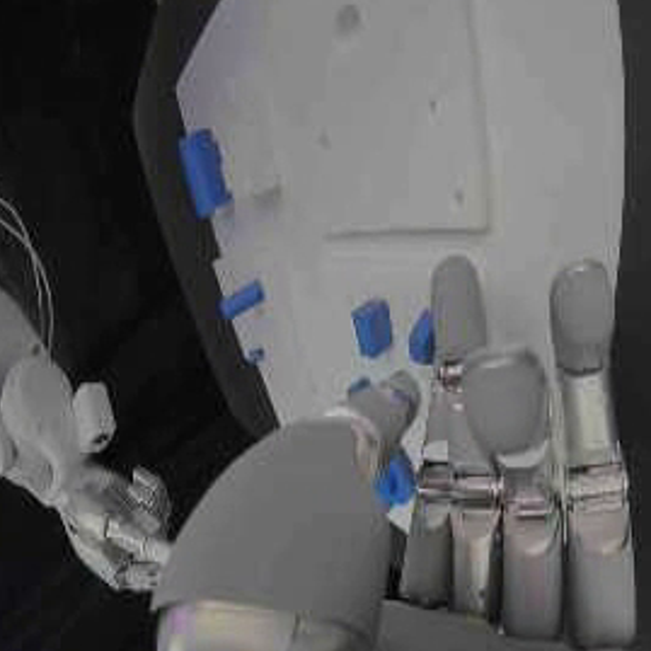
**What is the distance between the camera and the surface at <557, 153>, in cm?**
approx. 9.1 centimetres

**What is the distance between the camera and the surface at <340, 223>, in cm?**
approx. 18.5 centimetres

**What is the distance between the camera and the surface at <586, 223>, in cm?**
approx. 9.0 centimetres

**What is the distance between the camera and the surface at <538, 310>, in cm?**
approx. 11.5 centimetres

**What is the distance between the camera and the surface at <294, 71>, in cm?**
approx. 17.6 centimetres

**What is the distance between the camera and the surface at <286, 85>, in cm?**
approx. 18.6 centimetres

